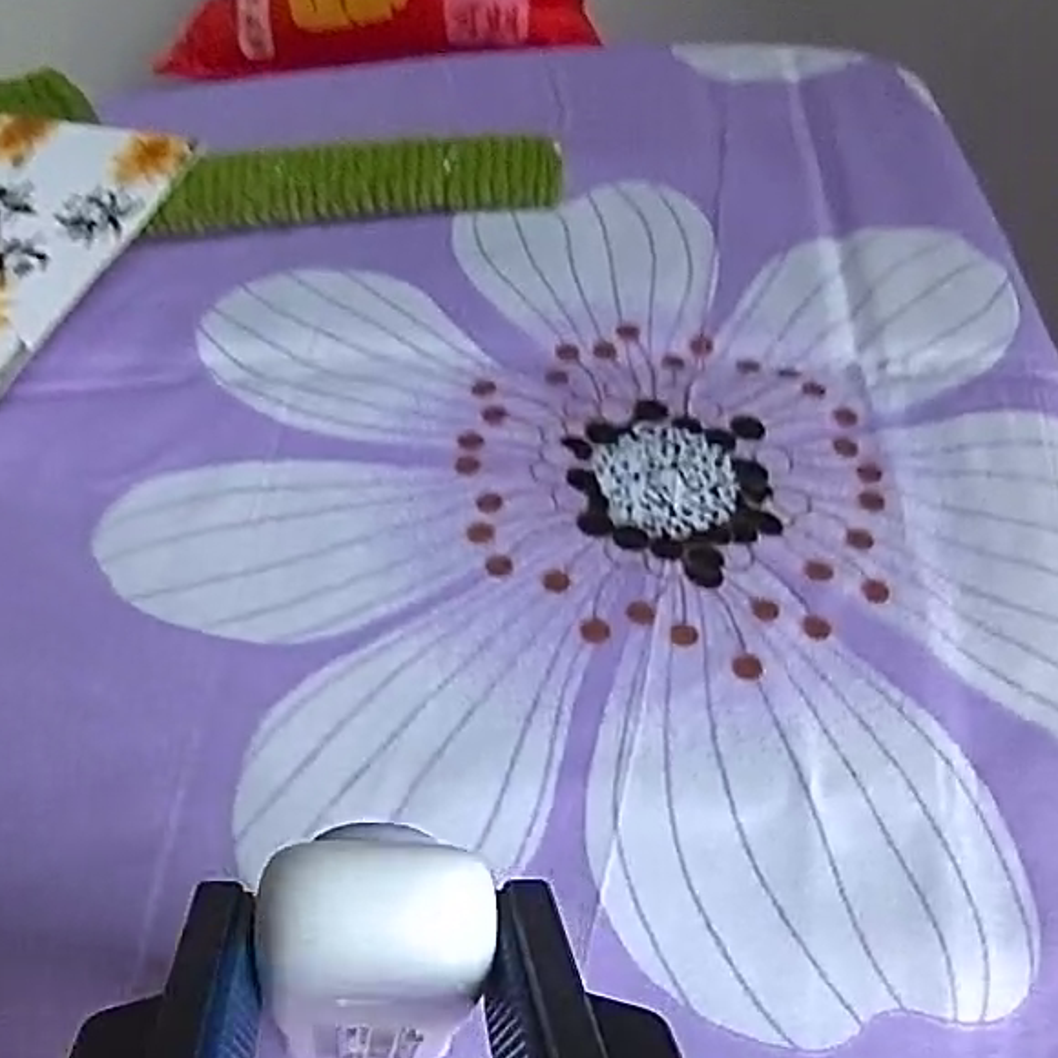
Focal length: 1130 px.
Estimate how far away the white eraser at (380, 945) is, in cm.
11.0
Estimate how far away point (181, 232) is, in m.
0.330
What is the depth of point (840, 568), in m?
0.225
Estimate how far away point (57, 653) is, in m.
0.251
